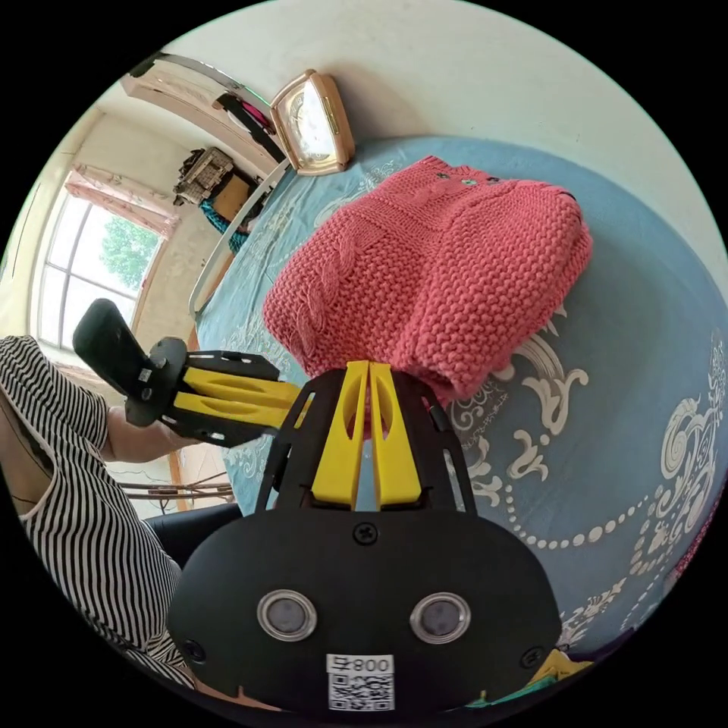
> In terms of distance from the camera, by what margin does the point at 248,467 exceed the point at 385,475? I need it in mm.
Around 296 millimetres.
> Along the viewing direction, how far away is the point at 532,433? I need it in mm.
Around 161 millimetres.
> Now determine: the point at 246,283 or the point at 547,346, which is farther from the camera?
The point at 246,283.
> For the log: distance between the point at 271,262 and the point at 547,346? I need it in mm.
Around 612 millimetres.
